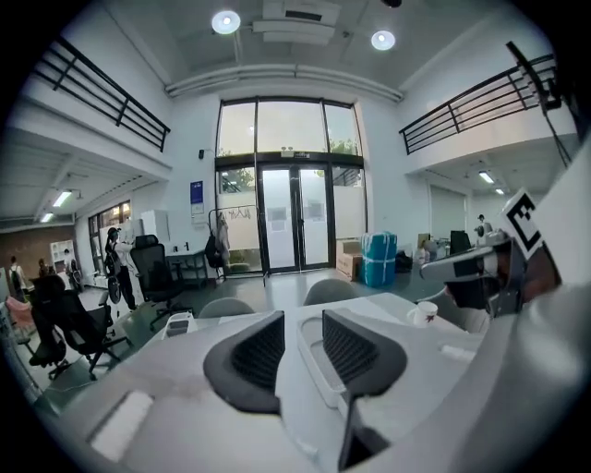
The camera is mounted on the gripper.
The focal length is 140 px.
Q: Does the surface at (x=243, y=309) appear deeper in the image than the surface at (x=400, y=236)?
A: No.
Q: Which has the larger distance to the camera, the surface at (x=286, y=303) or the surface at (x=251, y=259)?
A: The surface at (x=251, y=259).
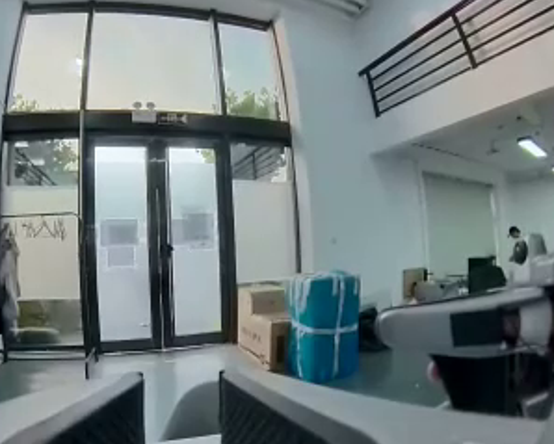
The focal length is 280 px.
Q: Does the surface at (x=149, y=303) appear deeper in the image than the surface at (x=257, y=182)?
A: No.
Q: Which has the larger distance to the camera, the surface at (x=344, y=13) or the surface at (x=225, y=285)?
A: The surface at (x=344, y=13).
